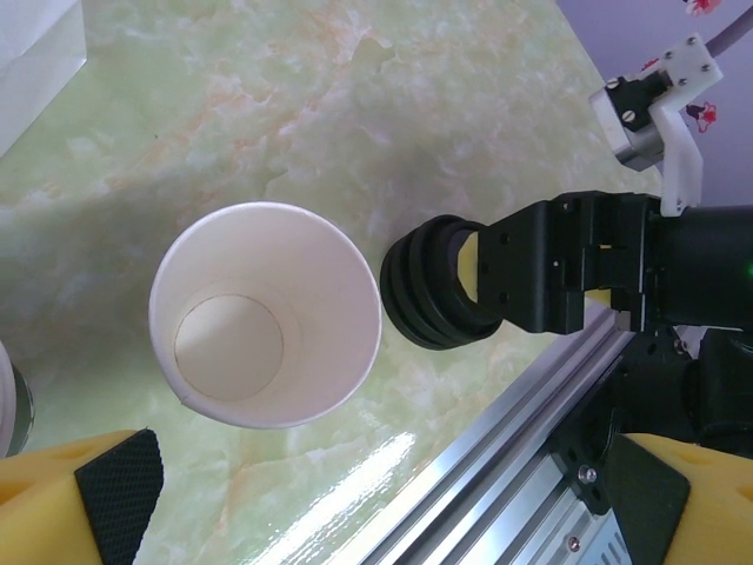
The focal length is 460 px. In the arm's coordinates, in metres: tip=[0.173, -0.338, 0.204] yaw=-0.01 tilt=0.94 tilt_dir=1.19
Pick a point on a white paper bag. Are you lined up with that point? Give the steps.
White paper bag: at (42, 46)
Spot straight below the gripper: (283, 432)
Error right in the image: about -0.120 m
Error up in the image: about 0.178 m
Image right, in the arm's axes = (cos(yaw), sin(yaw)) = (cos(-0.01), sin(-0.01)) = (1.000, -0.010)
Image up, in the arm's axes = (-sin(yaw), cos(yaw)) = (0.010, 1.000)
Move = error right * image right + error up * image up = -0.120 * (1.000, -0.010) + 0.178 * (0.010, 1.000) = (-0.118, 0.179) m
New position = tip + move = (0.173, -0.338) + (-0.118, 0.179) = (0.055, -0.159) m
Length of the move = sqrt((-0.118)^2 + 0.179^2) = 0.214 m
Lined up (within 0.02 m)? 0.214 >= 0.02, so no
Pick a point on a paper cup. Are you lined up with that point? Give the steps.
Paper cup: at (265, 308)
Spot straight below the gripper: (283, 432)
Error right in the image: about 0.012 m (measured in the arm's xy plane; from this camera angle, the point appears left of the landing spot)
Error up in the image: about 0.074 m
Image right, in the arm's axes = (cos(yaw), sin(yaw)) = (cos(-0.01), sin(-0.01)) = (1.000, -0.010)
Image up, in the arm's axes = (-sin(yaw), cos(yaw)) = (0.010, 1.000)
Move = error right * image right + error up * image up = 0.012 * (1.000, -0.010) + 0.074 * (0.010, 1.000) = (0.013, 0.074) m
New position = tip + move = (0.173, -0.338) + (0.013, 0.074) = (0.186, -0.264) m
Length of the move = sqrt(0.013^2 + 0.074^2) = 0.075 m
Lined up (within 0.02 m)? 0.075 >= 0.02, so no
